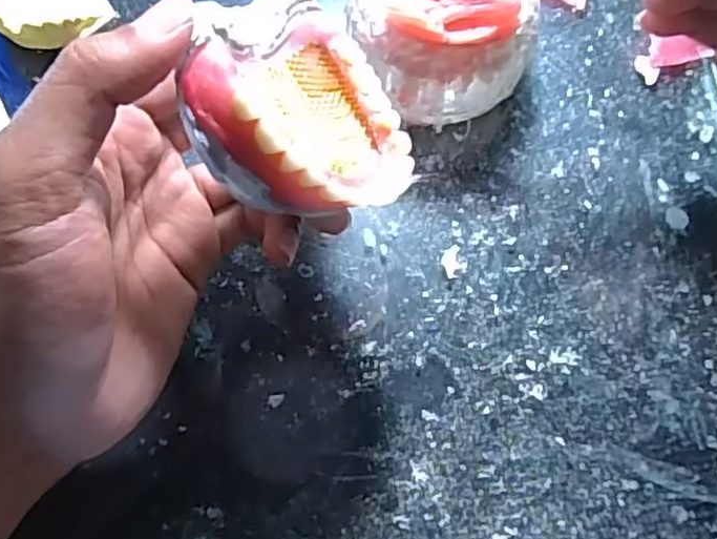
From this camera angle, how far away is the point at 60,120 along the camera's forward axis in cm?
15.7

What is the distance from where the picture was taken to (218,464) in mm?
245

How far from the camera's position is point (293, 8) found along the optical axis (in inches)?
8.12

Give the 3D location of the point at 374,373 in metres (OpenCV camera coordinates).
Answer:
(0.006, 0.035, 0.253)

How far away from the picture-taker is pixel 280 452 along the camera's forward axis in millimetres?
245

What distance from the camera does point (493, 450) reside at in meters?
0.25

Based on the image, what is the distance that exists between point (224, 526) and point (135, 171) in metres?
0.12

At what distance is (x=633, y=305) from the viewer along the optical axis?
263 mm

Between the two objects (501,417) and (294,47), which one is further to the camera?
(501,417)

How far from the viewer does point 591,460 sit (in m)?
0.24

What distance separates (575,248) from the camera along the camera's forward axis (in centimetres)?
26.8

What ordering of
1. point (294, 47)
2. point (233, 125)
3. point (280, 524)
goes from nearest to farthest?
point (233, 125) → point (294, 47) → point (280, 524)

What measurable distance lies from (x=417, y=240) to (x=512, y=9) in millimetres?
92

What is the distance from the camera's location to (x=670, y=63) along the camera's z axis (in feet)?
0.95

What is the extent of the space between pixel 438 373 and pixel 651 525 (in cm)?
8.4

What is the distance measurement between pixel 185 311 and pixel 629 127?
19.2cm

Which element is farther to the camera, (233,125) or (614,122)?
(614,122)

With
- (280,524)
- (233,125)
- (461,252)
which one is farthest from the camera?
(461,252)

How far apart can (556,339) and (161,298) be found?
0.454 feet

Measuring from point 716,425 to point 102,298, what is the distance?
207 mm

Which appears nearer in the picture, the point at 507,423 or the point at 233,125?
the point at 233,125

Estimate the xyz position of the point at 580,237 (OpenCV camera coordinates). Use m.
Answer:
(0.086, -0.013, 0.270)

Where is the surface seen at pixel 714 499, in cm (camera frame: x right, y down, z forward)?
(11.9, 7.5, 24.3)
